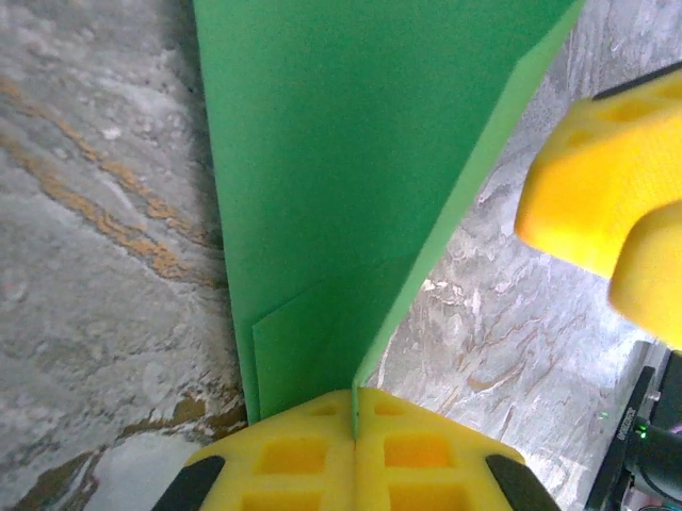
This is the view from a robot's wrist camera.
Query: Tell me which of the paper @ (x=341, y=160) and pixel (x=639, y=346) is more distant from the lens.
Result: pixel (x=639, y=346)
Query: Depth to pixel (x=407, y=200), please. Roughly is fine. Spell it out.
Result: nine centimetres
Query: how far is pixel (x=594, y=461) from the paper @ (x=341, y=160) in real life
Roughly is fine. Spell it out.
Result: thirty-seven centimetres
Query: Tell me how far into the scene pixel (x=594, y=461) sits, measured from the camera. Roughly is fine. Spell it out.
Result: thirty-three centimetres
